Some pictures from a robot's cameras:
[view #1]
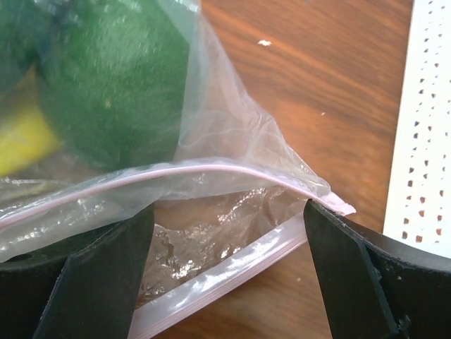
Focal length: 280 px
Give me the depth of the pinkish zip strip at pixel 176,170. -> about 16.1 centimeters
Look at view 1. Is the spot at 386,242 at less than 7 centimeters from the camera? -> no
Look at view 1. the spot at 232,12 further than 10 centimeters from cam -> yes
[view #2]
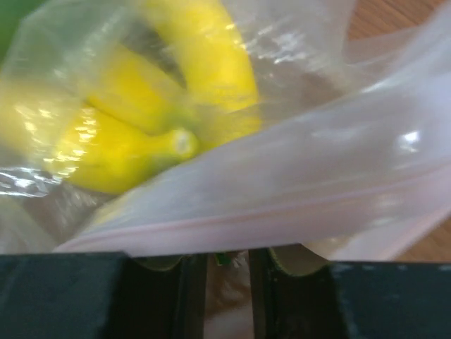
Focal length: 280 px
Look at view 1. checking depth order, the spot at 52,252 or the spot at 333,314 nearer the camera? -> the spot at 52,252
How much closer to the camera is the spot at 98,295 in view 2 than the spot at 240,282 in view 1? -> 12.7 centimeters
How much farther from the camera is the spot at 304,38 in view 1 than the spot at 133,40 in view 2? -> 4.5 centimeters
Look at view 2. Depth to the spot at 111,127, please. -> about 14.9 centimeters
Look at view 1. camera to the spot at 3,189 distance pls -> about 14.4 centimeters
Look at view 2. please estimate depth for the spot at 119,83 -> about 15.6 centimeters
